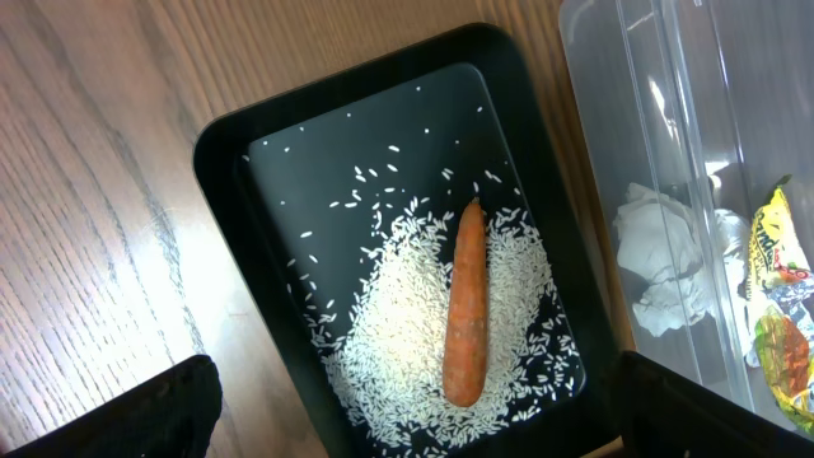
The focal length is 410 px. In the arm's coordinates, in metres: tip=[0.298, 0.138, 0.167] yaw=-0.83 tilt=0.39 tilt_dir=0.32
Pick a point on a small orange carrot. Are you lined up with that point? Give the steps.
Small orange carrot: pixel (466, 305)
Where the gripper would land: (363, 254)
Error right in the picture ≈ 0.062 m
Error up in the picture ≈ -0.030 m
Picture right, in the arm's axes = (cos(yaw), sin(yaw)) = (cos(-0.83), sin(-0.83)) = (0.675, -0.738)
Picture up, in the arm's axes = (-sin(yaw), cos(yaw)) = (0.738, 0.675)
Move = error right × picture right + error up × picture up = 0.062 × (0.675, -0.738) + (-0.030) × (0.738, 0.675) = (0.020, -0.066) m
New position = tip + move = (0.298, 0.138) + (0.020, -0.066) = (0.318, 0.072) m
Length of the move = √(0.020² + (-0.066)²) = 0.069 m
Lined up (within 0.02 m)? 0.069 ≥ 0.02, so no
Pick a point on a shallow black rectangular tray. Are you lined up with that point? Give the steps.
Shallow black rectangular tray: pixel (221, 140)
Where the gripper would land: (363, 254)
Error right in the picture ≈ -0.078 m
Error up in the picture ≈ 0.069 m
Picture right, in the arm's axes = (cos(yaw), sin(yaw)) = (cos(-0.83), sin(-0.83)) = (0.675, -0.738)
Picture up, in the arm's axes = (-sin(yaw), cos(yaw)) = (0.738, 0.675)
Move = error right × picture right + error up × picture up = -0.078 × (0.675, -0.738) + 0.069 × (0.738, 0.675) = (-0.002, 0.104) m
New position = tip + move = (0.298, 0.138) + (-0.002, 0.104) = (0.296, 0.242) m
Length of the move = √((-0.002)² + 0.104²) = 0.104 m
Lined up (within 0.02 m)? 0.104 ≥ 0.02, so no
